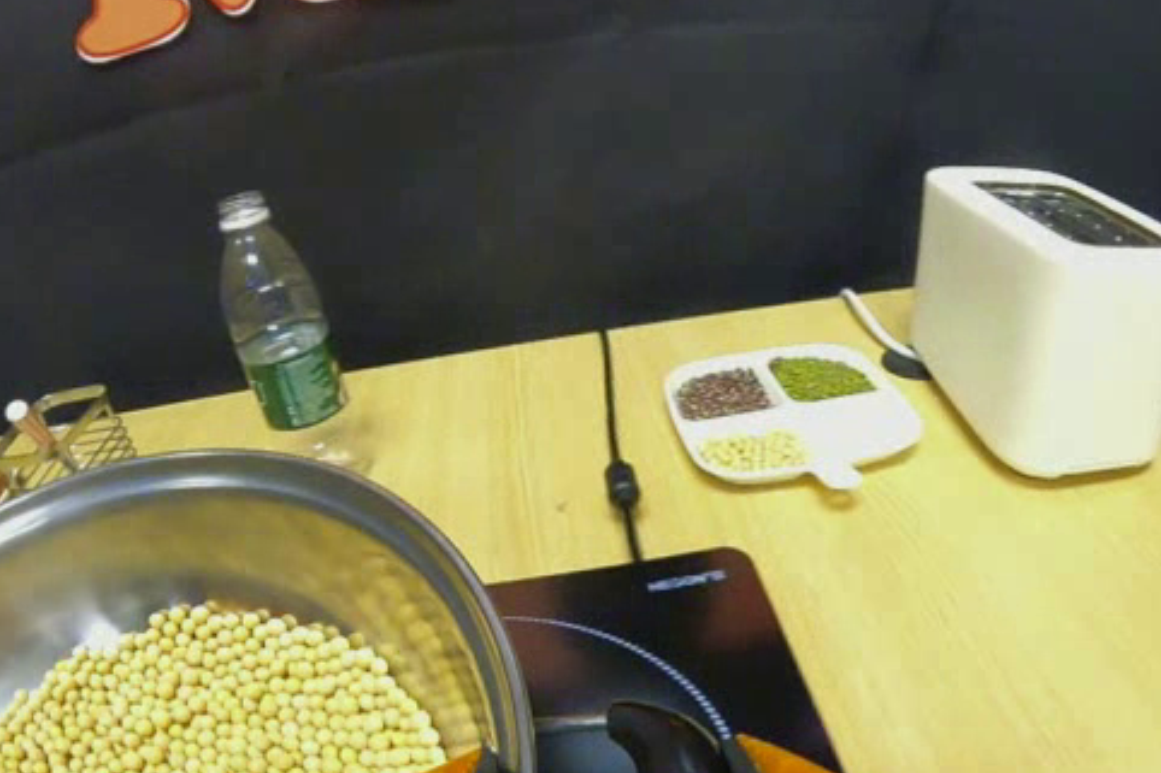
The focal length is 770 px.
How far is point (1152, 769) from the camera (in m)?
0.223
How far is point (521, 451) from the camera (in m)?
0.514
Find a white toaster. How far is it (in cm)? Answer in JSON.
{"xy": [1058, 282], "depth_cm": 32.7}
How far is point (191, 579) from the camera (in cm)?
24.7
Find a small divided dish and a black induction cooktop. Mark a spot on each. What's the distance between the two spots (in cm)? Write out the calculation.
Small divided dish: at (853, 427), depth ~ 45.5 cm
Black induction cooktop: at (682, 632), depth ~ 29.4 cm
Difference across the image ~ 15.3 cm
Depth difference = 45.5 - 29.4 = 16.1 cm
Straight-line distance = sqrt(difference across the image**2 + depth difference**2) = sqrt(15.3**2 + 16.1**2) = 22.2 cm
